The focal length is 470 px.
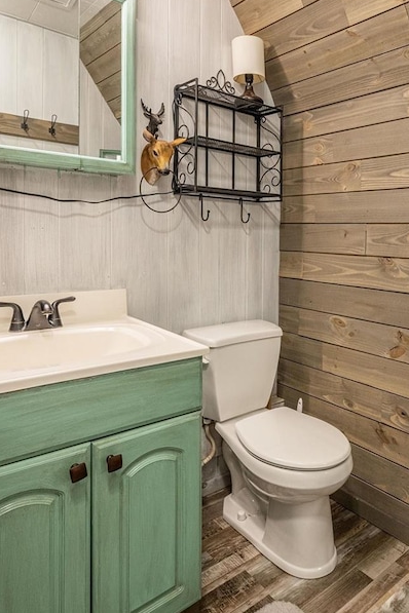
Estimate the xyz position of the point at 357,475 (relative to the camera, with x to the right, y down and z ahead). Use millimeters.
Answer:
(662, 726, 1985)

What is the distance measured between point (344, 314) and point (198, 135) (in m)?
1.00

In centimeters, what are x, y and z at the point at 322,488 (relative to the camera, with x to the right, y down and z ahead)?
(39, 60, 153)

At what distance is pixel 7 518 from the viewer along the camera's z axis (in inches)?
44.2

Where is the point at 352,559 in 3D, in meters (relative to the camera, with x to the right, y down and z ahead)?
(0.56, 0.94, 1.75)

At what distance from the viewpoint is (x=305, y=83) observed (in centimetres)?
199

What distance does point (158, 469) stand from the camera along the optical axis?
4.38ft

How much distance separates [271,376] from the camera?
203cm

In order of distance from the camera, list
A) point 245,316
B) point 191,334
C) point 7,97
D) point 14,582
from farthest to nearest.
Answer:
point 245,316 > point 191,334 > point 7,97 > point 14,582

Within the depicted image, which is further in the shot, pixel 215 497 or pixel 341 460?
pixel 215 497

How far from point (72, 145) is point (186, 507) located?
122 cm

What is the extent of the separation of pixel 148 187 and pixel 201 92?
1.58ft

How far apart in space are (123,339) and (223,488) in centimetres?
101

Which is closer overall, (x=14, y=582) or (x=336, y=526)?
(x=14, y=582)

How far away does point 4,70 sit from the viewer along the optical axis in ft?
4.88

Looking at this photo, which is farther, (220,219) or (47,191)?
(220,219)

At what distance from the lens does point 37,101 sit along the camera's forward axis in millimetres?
1546

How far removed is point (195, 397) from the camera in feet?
4.56

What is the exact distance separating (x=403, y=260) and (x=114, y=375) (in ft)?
3.79

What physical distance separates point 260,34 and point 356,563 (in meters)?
2.21

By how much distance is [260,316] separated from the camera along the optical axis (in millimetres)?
2296

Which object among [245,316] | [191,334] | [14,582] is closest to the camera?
[14,582]

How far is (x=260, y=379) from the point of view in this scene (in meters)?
1.98
